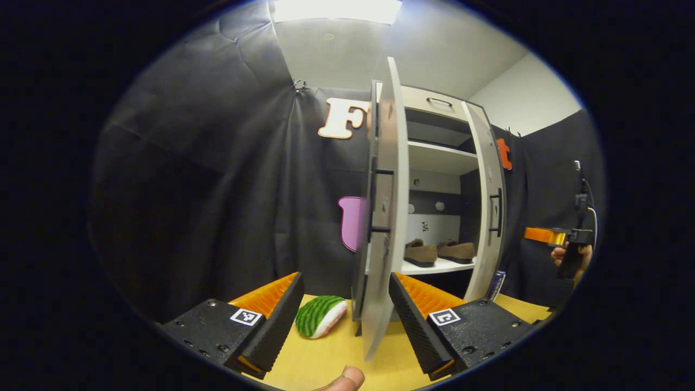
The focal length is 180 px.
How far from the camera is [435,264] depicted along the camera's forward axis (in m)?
0.485

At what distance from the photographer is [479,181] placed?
1.905 ft

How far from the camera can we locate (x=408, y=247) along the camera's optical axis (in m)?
0.572

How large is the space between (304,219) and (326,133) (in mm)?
489

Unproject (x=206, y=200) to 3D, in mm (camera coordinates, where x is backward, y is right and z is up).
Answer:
(-369, -392, -7)

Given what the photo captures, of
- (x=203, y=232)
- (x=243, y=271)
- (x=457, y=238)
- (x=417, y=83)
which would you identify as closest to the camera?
(x=203, y=232)

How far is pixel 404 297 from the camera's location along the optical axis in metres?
0.097

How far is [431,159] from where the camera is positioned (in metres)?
0.604

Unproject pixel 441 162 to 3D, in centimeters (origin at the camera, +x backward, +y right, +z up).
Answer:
(-61.2, 38.0, 16.6)

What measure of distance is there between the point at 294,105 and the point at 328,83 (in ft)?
3.970

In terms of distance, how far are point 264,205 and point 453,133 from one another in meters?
0.872

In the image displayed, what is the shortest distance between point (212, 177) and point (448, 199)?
0.928 meters

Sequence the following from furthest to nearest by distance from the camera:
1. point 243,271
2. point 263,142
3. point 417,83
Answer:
1. point 417,83
2. point 263,142
3. point 243,271

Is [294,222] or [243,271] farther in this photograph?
[294,222]

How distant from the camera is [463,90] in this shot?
1.350 m

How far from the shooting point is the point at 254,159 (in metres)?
0.581

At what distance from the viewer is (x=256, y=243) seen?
576 mm

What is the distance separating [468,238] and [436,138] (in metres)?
0.544

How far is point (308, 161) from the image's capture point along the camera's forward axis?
79.8 cm

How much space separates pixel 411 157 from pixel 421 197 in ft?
0.709

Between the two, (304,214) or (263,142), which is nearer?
(263,142)

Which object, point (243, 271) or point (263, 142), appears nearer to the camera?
point (243, 271)

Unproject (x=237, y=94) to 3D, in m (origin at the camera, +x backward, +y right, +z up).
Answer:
(-0.374, -0.351, 0.379)
